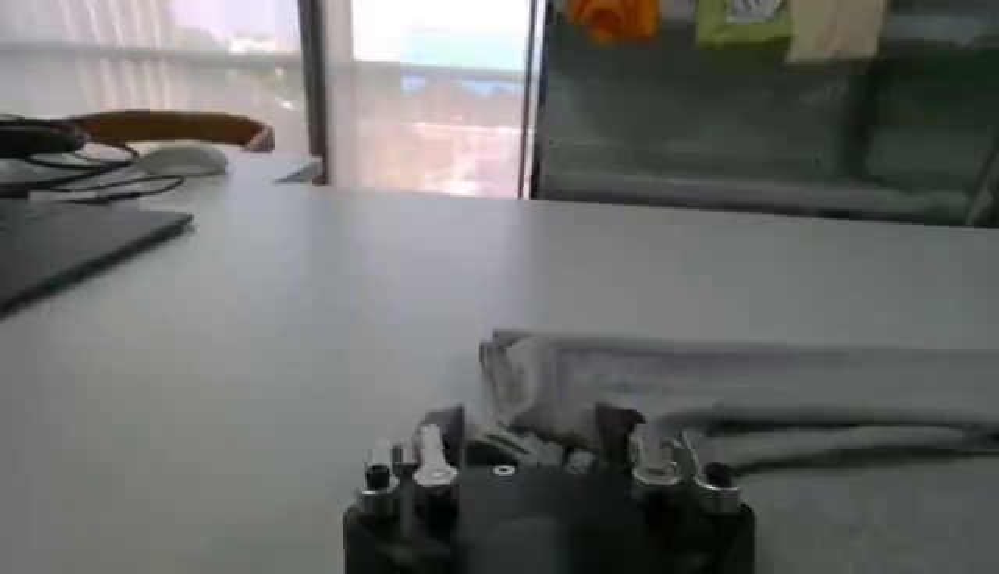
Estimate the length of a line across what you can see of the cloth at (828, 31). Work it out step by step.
True size ≈ 18.6 cm
Endpoints: (792, 31), (881, 31)
Size in the image = 881 - 792 = 89 px
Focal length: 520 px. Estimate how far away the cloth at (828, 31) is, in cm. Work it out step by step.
Distance from the camera = focal length × true size / size in the image = 520 × 18.6 / 89 = 108.7 cm
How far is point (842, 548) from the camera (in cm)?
17.9
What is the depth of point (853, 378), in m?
0.280
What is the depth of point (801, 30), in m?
1.033
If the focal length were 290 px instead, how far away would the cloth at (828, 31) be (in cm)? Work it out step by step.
Distance from the camera = focal length × true size / size in the image = 290 × 18.6 / 89 = 60.6 cm
